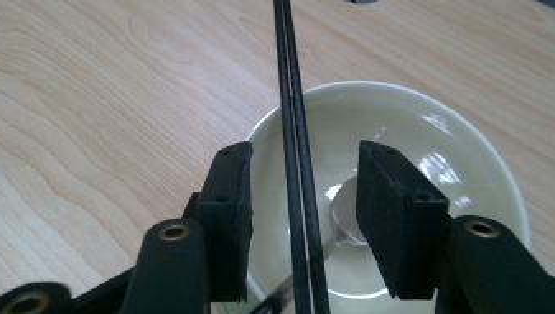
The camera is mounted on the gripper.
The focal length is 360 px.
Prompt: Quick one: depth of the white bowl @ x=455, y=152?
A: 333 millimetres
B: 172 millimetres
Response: B

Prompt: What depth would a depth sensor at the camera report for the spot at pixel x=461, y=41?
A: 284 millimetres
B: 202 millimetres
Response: A

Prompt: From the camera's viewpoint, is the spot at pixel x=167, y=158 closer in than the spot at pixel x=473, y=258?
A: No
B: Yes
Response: A

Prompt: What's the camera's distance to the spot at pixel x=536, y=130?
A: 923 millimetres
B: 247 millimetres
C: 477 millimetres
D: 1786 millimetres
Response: B

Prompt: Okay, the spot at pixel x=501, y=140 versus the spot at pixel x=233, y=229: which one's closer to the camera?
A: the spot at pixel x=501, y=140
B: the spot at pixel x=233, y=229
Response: B

